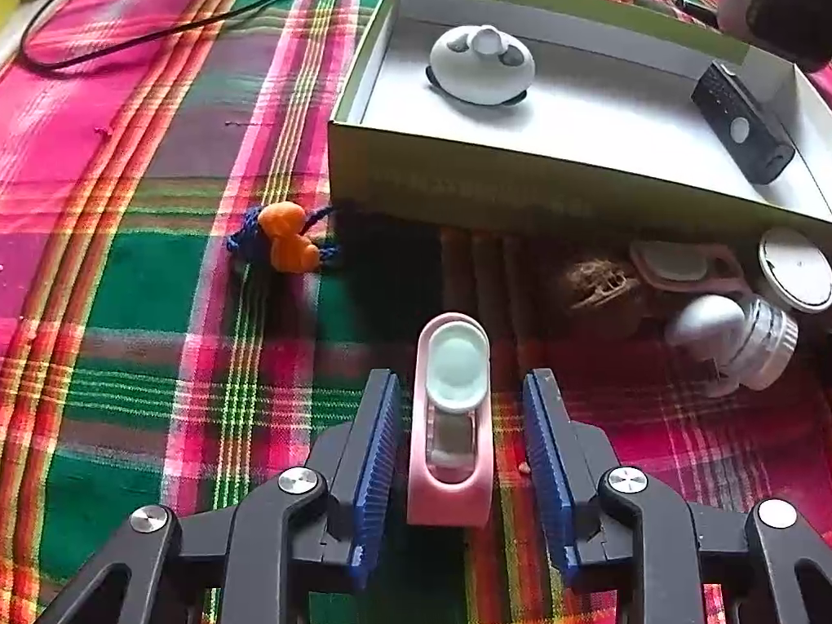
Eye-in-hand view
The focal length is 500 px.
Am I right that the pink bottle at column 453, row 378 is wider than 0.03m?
No.
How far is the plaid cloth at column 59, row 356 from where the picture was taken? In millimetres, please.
114mm.
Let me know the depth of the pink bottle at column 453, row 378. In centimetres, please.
11.0cm.
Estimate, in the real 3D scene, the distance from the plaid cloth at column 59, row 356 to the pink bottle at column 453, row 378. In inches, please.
4.7in.
